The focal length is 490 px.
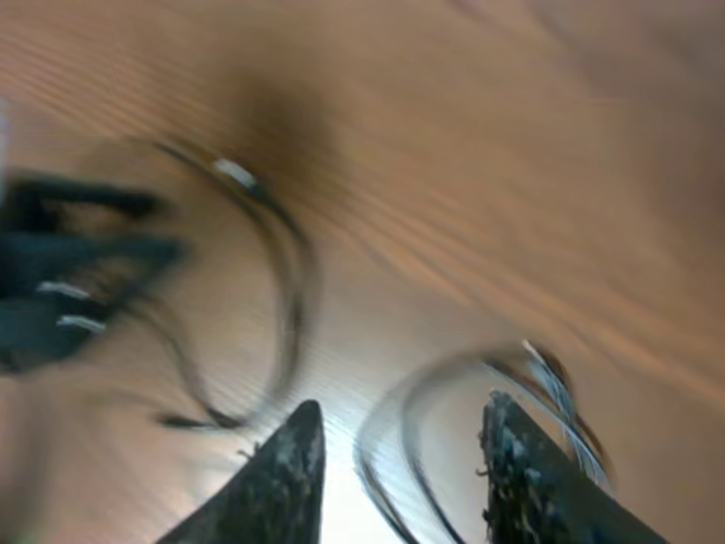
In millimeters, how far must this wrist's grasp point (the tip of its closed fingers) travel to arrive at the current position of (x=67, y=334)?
216

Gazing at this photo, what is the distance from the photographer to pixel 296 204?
0.408m

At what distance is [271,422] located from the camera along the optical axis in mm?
394

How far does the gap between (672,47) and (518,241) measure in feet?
0.601

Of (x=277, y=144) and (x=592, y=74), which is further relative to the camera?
(x=277, y=144)

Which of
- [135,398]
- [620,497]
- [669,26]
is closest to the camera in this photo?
[620,497]

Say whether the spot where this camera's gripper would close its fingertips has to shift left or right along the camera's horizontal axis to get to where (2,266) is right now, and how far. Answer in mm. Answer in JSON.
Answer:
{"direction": "left", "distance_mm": 166}

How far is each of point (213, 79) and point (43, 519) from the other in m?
0.410

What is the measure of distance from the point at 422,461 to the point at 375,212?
0.193 metres

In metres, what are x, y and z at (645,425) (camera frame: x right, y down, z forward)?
(0.197, 0.106, 0.327)

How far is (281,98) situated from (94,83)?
0.192 meters

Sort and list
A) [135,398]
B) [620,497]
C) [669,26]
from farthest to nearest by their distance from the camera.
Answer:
[135,398]
[669,26]
[620,497]

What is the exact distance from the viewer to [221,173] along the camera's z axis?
1.407 ft

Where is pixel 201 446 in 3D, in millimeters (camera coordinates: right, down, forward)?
(-130, 142, 407)

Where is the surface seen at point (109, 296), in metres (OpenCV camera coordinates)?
(-0.132, 0.013, 0.264)

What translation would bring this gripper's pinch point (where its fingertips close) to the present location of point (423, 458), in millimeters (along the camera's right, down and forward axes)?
(40, 104, 267)

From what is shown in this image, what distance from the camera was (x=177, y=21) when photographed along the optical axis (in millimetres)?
457

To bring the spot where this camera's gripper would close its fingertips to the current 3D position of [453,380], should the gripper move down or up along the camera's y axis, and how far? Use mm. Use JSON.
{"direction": "down", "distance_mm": 46}

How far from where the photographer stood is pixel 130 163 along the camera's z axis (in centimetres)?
45.3

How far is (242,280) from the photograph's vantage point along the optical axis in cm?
41.4

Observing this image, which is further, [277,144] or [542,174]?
[277,144]

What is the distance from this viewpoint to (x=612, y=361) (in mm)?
336

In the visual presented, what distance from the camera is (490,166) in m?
0.372

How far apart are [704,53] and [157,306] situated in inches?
18.67

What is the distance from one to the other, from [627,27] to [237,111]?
32.0cm

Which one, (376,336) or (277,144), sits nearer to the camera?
(376,336)

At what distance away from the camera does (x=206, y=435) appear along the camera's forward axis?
407mm
